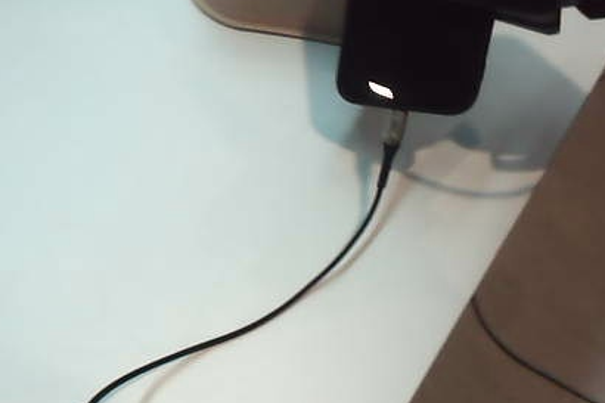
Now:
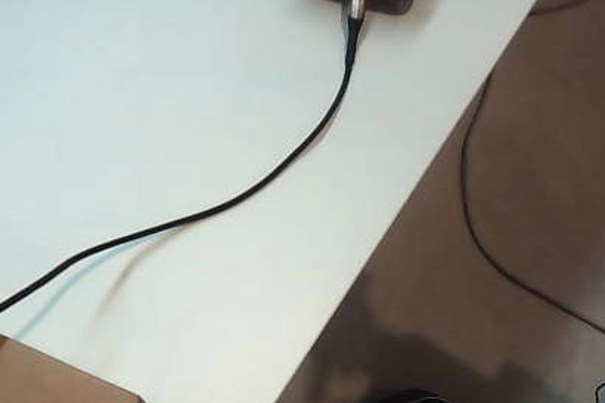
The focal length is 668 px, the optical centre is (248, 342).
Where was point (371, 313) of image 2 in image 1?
hidden
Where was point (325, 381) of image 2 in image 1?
out of view
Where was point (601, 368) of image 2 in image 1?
out of view
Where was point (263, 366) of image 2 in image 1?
out of view
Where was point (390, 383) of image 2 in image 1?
out of view
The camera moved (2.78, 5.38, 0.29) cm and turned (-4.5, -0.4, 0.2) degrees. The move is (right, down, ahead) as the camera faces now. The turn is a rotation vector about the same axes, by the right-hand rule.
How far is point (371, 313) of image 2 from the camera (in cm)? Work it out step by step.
In image 1: hidden, so can't triangulate
Depth ≈ 118.8 cm
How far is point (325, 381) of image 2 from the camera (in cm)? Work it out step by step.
In image 1: out of view, so can't triangulate
Depth ≈ 115.6 cm
